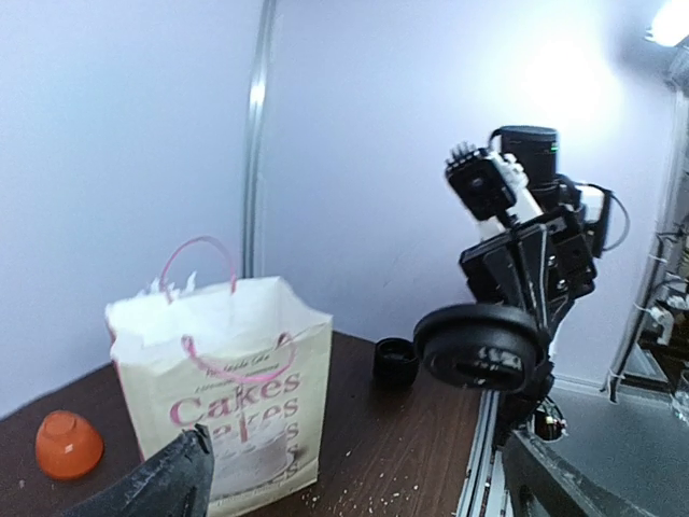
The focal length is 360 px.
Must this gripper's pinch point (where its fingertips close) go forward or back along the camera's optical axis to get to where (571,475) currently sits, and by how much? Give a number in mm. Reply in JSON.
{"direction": "back", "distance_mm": 31}

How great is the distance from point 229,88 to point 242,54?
4.34 inches

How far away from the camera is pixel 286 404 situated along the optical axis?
350mm

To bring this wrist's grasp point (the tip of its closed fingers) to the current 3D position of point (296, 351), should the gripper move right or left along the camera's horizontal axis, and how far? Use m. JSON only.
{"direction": "left", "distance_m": 0.055}

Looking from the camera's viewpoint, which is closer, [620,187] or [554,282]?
[554,282]

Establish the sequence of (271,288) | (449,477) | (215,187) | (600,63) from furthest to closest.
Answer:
(215,187)
(600,63)
(449,477)
(271,288)

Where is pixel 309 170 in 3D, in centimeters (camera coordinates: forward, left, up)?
(90.1, 11.6, 25.2)

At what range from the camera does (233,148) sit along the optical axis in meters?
0.89

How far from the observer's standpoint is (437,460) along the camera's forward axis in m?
0.50

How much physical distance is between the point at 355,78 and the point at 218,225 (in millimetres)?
512

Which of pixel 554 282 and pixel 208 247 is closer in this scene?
pixel 554 282

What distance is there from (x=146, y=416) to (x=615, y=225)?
84.8 centimetres

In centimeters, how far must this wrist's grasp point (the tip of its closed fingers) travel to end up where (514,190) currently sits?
20.1

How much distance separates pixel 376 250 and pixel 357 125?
306mm

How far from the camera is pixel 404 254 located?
2.788ft

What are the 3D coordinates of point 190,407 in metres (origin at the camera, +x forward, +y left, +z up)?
(0.270, 0.140, -0.117)

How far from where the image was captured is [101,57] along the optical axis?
0.48 m

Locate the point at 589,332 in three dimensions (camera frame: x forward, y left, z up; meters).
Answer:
(0.702, -0.537, -0.144)

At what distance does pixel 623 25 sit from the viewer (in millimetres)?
508

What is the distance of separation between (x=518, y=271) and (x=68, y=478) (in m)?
0.60

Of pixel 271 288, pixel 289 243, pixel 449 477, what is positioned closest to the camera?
pixel 271 288

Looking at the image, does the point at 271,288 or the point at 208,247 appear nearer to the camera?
the point at 271,288

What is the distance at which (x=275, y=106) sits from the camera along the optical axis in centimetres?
89.6

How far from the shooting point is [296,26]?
2.670ft

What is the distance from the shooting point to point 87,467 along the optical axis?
365 mm

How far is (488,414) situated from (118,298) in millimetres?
777

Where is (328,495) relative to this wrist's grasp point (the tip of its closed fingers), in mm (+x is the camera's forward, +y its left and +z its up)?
(331, 36, -255)
